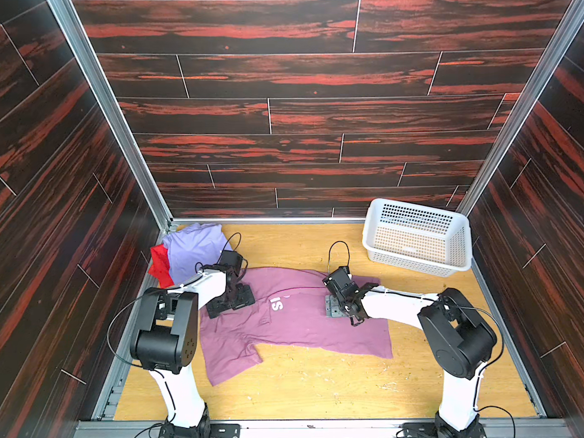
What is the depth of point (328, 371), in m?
0.862
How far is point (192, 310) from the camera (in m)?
0.523
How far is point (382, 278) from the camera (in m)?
1.055
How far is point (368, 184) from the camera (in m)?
1.119
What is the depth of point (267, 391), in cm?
83.5
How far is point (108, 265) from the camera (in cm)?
91.1
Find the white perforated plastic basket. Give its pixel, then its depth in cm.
(424, 239), 115.9 cm
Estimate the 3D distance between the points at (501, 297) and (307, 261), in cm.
65.4
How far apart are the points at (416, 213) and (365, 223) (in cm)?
21.7
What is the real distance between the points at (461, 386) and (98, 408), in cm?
92.2
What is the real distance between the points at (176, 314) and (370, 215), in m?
0.807
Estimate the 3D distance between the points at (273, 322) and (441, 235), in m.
0.715
